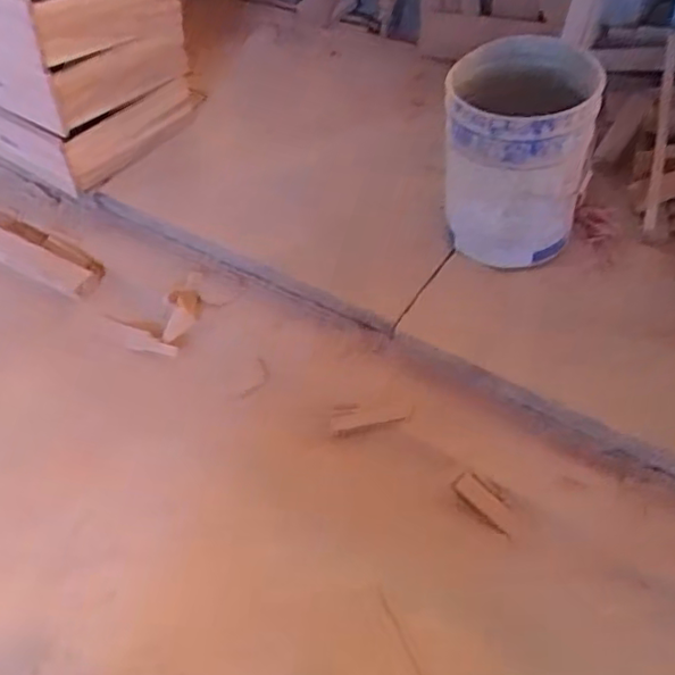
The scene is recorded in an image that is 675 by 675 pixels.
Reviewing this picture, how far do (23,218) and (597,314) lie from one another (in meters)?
1.49

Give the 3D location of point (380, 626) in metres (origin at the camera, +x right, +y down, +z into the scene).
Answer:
(0.072, 0.491, 1.223)

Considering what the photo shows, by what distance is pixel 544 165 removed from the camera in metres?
1.32

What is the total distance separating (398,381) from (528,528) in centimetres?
37.1

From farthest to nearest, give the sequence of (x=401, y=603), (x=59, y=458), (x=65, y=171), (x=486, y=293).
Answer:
1. (x=65, y=171)
2. (x=486, y=293)
3. (x=59, y=458)
4. (x=401, y=603)

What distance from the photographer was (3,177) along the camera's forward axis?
2.05 metres

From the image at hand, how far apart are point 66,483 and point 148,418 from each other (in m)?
0.20

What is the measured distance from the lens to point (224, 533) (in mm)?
1308

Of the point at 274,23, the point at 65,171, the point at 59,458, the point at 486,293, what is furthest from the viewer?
the point at 274,23

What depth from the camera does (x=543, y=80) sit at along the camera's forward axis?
57.71 inches

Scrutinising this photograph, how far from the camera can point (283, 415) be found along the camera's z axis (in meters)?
1.44

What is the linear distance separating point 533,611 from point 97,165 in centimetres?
141.7

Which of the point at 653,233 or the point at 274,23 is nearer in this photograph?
the point at 653,233

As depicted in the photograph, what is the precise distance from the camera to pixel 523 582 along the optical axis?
4.239 ft

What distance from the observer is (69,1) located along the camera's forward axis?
5.420ft

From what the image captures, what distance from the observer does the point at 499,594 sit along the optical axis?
127.7cm

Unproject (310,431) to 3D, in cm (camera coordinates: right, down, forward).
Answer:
(-5.2, 18.4, 141.1)

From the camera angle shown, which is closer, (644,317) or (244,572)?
(244,572)

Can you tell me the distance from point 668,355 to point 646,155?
0.43m

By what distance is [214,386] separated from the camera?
58.43 inches

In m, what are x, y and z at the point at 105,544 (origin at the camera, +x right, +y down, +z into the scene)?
(-0.420, 0.375, 1.301)

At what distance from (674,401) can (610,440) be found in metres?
0.27
